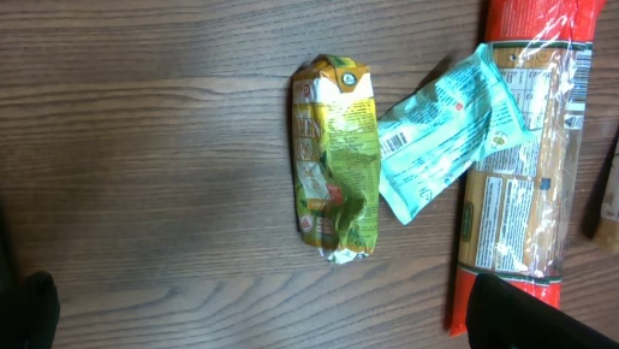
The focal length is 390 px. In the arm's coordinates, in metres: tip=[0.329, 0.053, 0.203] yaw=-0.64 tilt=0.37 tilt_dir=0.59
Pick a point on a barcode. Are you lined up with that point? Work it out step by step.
Barcode: pixel (576, 105)
Going straight down, the gripper lands at: (221, 169)
Error right in the image ~ 0.264 m
Error up in the image ~ 0.053 m
Image right, in the arm's axes = (cos(yaw), sin(yaw)) = (cos(-0.64), sin(-0.64)) = (0.802, -0.597)
Image up, in the arm's axes = (-sin(yaw), cos(yaw)) = (0.597, 0.802)
Move = error right * image right + error up * image up = 0.264 * (0.802, -0.597) + 0.053 * (0.597, 0.802) = (0.243, -0.115) m
New position = tip + move = (0.329, 0.053) + (0.243, -0.115) = (0.572, -0.062) m
Length of the move = sqrt(0.243**2 + (-0.115)**2) = 0.269 m
Lined up (within 0.02 m)? 0.269 >= 0.02, so no
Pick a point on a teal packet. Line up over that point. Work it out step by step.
Teal packet: pixel (456, 123)
Going straight down, the gripper lands at: (221, 169)
Error right in the image ~ 0.174 m
Error up in the image ~ 0.039 m
Image right, in the arm's axes = (cos(yaw), sin(yaw)) = (cos(-0.64), sin(-0.64)) = (0.802, -0.597)
Image up, in the arm's axes = (-sin(yaw), cos(yaw)) = (0.597, 0.802)
Move = error right * image right + error up * image up = 0.174 * (0.802, -0.597) + 0.039 * (0.597, 0.802) = (0.163, -0.073) m
New position = tip + move = (0.329, 0.053) + (0.163, -0.073) = (0.492, -0.020) m
Length of the move = sqrt(0.163**2 + (-0.073)**2) = 0.179 m
Lined up already (within 0.02 m)? 0.179 >= 0.02, so no
